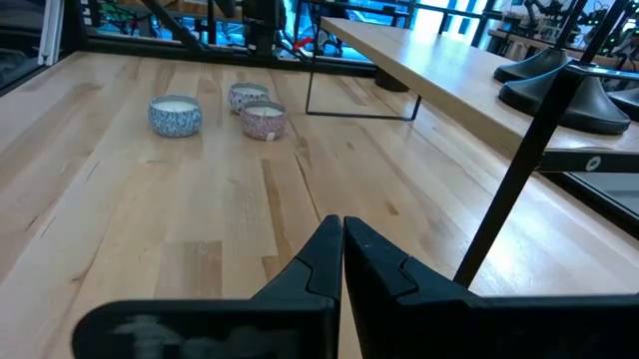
Ranking pixel (368, 241) and pixel (332, 128) by distance from the camera, which comes out farther?
=> Pixel (332, 128)
Estimate the camera's range to pixel (37, 226).
=> 24.4 cm
What is the true 3D distance from pixel (332, 128) to pixel (392, 292)?
=> 44.6 cm
Looking at this photo, is pixel (392, 292) or pixel (278, 148) farther from where the picture was taken?
=> Pixel (278, 148)
Depth reading at pixel (341, 226)?
=> 9.6 cm
Report the depth value at pixel (72, 24).
=> 59.4 cm
